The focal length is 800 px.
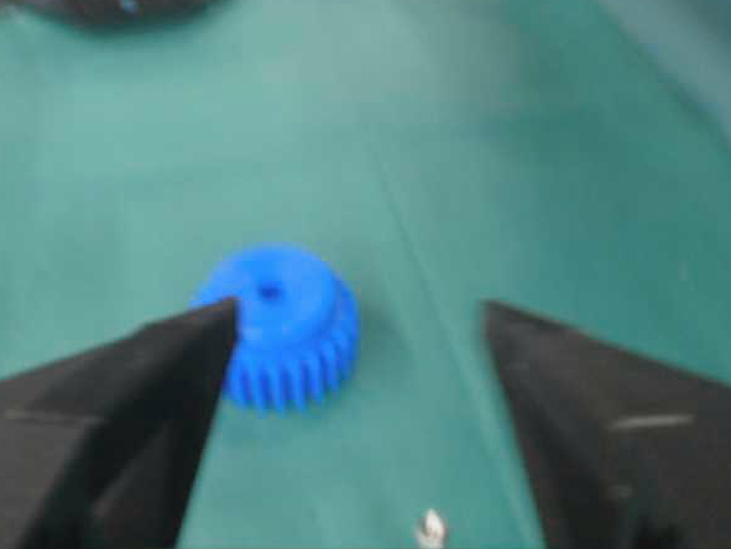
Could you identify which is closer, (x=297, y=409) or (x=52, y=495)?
(x=52, y=495)

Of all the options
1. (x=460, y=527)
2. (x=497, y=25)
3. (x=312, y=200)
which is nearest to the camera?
(x=460, y=527)

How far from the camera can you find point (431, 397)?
15.00 inches

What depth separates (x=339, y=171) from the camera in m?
0.50

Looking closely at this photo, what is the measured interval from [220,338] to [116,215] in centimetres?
35.4

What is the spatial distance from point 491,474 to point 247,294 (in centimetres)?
13.6

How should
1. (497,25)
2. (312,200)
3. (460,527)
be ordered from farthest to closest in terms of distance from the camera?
1. (497,25)
2. (312,200)
3. (460,527)

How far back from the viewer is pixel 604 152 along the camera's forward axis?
512mm

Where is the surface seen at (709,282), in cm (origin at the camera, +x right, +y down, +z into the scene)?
(18.4, 0.4, 43.2)

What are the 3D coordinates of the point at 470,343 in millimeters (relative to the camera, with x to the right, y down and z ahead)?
(53, 35, 404)

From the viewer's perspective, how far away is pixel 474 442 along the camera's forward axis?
363 millimetres

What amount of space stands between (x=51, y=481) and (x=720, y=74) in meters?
0.56

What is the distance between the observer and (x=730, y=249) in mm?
449

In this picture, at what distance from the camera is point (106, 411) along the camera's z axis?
0.10 meters

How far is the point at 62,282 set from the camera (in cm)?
43.8

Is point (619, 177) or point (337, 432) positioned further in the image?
point (619, 177)

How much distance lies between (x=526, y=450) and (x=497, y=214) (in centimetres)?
34.8

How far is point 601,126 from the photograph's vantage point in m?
0.53

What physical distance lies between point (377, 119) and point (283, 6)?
17.1 cm

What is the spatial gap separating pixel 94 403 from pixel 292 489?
260 millimetres

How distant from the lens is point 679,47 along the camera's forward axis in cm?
57.5

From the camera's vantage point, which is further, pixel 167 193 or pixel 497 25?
pixel 497 25

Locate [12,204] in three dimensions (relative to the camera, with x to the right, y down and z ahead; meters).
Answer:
(-0.213, -0.042, 0.484)
